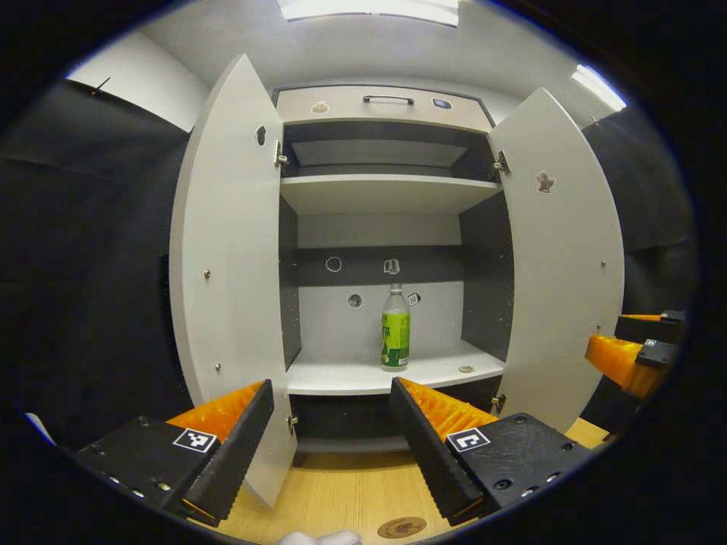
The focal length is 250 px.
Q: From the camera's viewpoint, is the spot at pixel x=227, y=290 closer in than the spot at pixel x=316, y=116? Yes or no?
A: Yes
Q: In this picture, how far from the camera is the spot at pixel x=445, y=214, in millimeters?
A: 673 millimetres or so.
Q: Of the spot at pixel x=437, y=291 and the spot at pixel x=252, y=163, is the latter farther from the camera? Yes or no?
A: No
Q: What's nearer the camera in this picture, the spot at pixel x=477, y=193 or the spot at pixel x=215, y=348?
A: The spot at pixel x=215, y=348 is nearer the lens.
